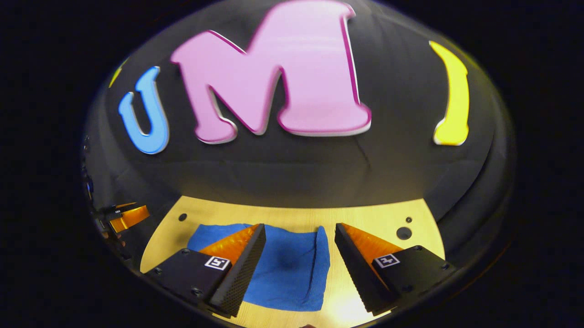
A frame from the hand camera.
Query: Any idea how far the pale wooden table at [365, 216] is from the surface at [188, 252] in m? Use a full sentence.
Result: A straight line from the pale wooden table at [365, 216] to the surface at [188, 252] would be 0.474 m long.
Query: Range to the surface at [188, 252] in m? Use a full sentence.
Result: Measured from the camera, the surface at [188, 252] is 0.061 m away.
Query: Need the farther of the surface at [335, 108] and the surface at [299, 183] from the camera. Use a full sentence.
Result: Between the surface at [299, 183] and the surface at [335, 108], the one that lies farther from the camera is the surface at [299, 183].
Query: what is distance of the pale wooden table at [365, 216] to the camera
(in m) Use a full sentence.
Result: Looking through the camera, the pale wooden table at [365, 216] is about 0.407 m away.
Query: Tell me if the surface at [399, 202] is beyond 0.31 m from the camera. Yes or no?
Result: Yes
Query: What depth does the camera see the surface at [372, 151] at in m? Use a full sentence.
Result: Relative to the camera, the surface at [372, 151] sits at a depth of 0.268 m.
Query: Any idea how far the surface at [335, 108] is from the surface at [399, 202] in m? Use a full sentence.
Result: Taking depth into account, the surface at [335, 108] and the surface at [399, 202] are 0.463 m apart.
